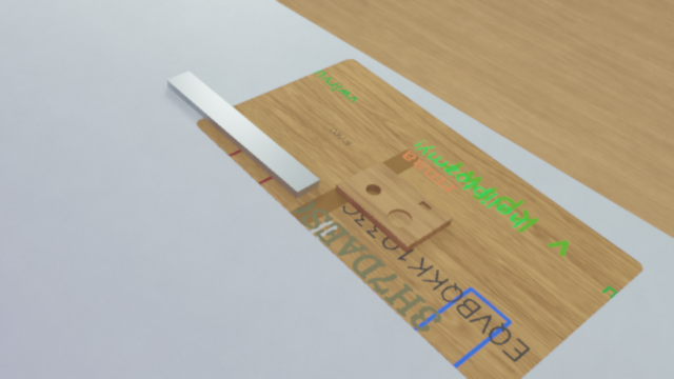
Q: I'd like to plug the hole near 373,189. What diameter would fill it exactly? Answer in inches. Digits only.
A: 0.6
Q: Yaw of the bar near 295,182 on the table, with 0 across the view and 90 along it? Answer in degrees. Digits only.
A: 47
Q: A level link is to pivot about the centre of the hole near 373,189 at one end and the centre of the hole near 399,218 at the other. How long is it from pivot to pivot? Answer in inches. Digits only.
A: 1.7
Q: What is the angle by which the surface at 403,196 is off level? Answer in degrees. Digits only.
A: 0
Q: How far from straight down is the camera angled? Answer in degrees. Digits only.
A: 47
